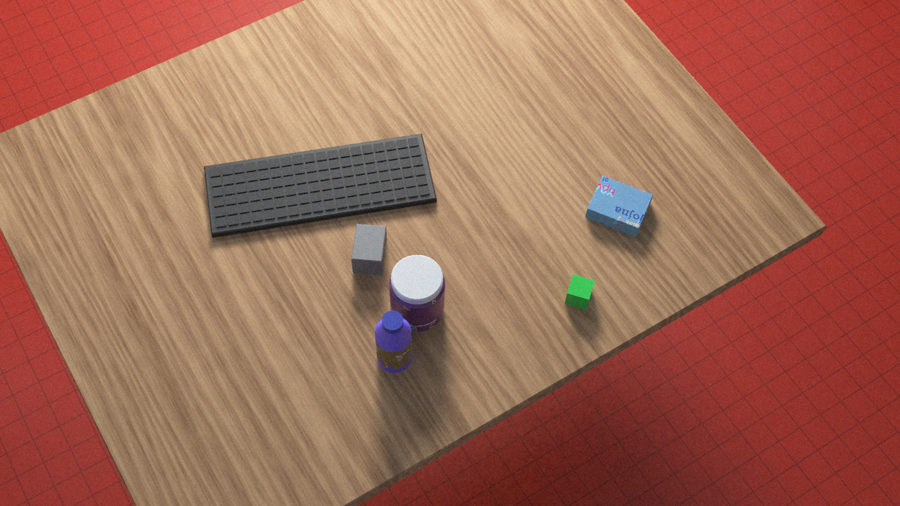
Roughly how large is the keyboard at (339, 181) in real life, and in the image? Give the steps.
Physical size ≈ 35.6 cm
Endpoints: (207, 202), (429, 167)
Apparent size = √((429 - 207)² + (202 - 167)²) = 225 px
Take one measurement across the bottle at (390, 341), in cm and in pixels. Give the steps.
Physical size ≈ 5.0 cm
Endpoints: (375, 343), (411, 340)
Apparent size = √((411 - 375)² + (343 - 340)²) = 36 px
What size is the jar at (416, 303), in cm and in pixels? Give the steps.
Physical size ≈ 11.8 cm
Endpoints: (416, 255), (416, 331)
Apparent size = 331 - 255 = 76 px
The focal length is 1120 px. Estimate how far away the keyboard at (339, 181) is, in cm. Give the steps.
Distance from the camera = focal length × physical size / apparent size = 1120 × 35.6 / 225 = 177.2 cm
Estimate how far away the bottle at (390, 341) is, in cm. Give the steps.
Distance from the camera = focal length × physical size / apparent size = 1120 × 5.0 / 36 = 155.6 cm
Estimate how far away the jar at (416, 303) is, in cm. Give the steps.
Distance from the camera = focal length × physical size / apparent size = 1120 × 11.8 / 76 = 173.9 cm
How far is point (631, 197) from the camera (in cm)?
178.3
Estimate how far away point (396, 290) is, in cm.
160.8
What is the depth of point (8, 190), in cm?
179.8
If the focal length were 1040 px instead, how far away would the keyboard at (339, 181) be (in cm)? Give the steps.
Distance from the camera = focal length × physical size / apparent size = 1040 × 35.6 / 225 = 164.6 cm
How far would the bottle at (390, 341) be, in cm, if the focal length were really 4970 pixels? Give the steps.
Distance from the camera = focal length × physical size / apparent size = 4970 × 5.0 / 36 = 690.3 cm
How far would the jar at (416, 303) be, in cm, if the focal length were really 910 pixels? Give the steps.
Distance from the camera = focal length × physical size / apparent size = 910 × 11.8 / 76 = 141.3 cm
